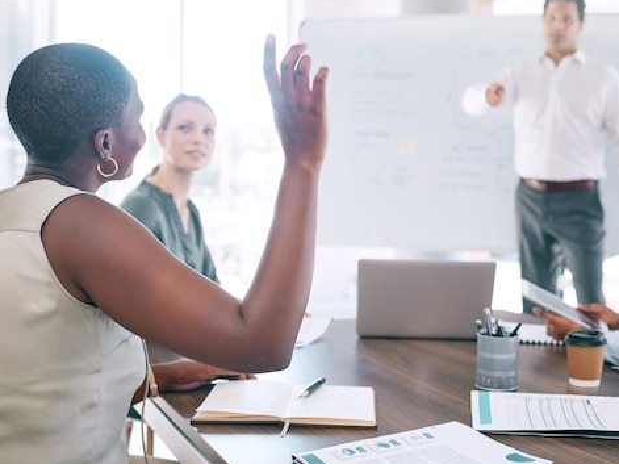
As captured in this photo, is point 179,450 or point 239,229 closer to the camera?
point 179,450

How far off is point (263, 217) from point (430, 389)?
3711 mm

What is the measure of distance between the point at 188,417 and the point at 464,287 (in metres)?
0.92

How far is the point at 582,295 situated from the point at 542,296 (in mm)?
1946

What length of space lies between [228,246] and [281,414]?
3.77 m

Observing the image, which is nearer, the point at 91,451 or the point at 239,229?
the point at 91,451

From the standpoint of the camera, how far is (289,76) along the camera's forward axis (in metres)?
0.96

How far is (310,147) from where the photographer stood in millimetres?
991

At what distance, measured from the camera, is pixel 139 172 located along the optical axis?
4.67 m

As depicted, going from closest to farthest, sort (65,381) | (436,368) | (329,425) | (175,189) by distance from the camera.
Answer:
(65,381) → (329,425) → (436,368) → (175,189)

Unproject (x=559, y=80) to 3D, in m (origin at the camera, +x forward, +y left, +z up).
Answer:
(3.68, -1.24, 0.75)

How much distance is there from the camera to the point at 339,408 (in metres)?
1.37

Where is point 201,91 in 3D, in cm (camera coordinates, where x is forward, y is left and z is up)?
(478, 68, 89)

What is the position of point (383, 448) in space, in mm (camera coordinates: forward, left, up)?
(1169, -115, -338)

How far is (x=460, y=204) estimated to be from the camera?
13.0ft

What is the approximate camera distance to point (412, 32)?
4016 millimetres

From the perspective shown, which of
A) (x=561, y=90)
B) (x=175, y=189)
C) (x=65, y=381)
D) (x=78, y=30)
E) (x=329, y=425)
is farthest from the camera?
(x=78, y=30)

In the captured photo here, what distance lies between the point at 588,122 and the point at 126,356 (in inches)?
122

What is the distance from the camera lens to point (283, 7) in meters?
5.04

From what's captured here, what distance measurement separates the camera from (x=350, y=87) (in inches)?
162

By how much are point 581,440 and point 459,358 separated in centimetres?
60

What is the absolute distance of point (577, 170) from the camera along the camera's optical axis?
3.63 metres
